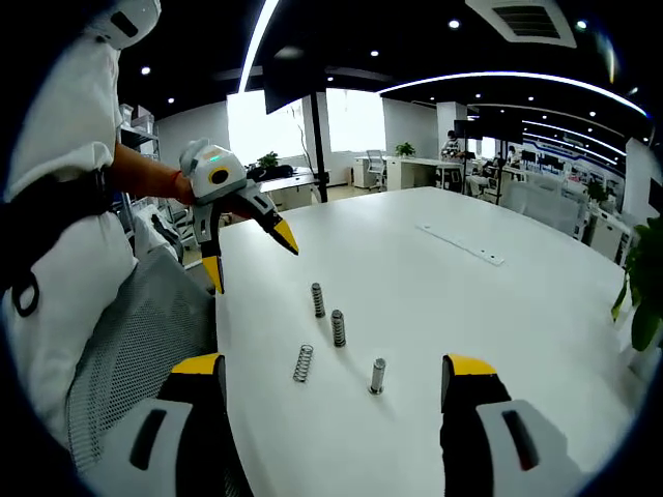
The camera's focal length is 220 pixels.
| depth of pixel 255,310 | 0.36m |
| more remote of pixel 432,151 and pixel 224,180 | pixel 432,151 |
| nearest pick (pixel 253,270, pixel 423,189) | pixel 253,270 |
